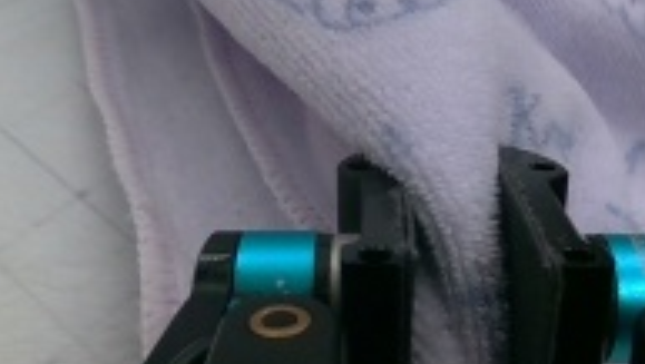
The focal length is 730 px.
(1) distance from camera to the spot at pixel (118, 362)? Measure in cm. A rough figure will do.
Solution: Maybe 13 centimeters.
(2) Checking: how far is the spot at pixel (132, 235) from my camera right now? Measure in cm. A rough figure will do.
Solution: Its depth is about 14 centimeters.
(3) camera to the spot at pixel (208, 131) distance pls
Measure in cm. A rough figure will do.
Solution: Maybe 15 centimeters.
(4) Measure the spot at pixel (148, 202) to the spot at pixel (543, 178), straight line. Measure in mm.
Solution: Approximately 73 millimeters.
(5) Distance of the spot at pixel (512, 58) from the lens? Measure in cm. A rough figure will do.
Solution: Around 12 centimeters.
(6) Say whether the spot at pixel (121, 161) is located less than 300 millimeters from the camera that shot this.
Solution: Yep
